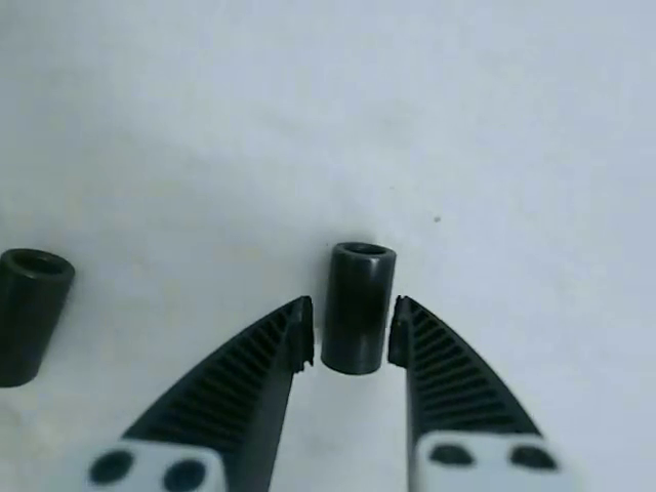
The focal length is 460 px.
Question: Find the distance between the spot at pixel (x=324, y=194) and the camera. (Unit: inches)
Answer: Seen from the camera, the spot at pixel (x=324, y=194) lies at a depth of 5.2 inches.

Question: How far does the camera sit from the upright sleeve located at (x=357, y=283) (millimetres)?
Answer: Measured from the camera, the upright sleeve located at (x=357, y=283) is 119 millimetres away.

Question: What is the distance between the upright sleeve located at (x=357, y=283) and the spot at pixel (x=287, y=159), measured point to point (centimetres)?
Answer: From the upright sleeve located at (x=357, y=283) to the spot at pixel (x=287, y=159) it is 4.0 centimetres.

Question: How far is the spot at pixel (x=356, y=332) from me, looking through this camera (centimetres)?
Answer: In camera coordinates, the spot at pixel (x=356, y=332) has a depth of 12.2 centimetres.

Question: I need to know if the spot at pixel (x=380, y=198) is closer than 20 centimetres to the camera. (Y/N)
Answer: Y

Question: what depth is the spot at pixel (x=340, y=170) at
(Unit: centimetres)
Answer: The distance from the camera to the spot at pixel (x=340, y=170) is 13.0 centimetres.

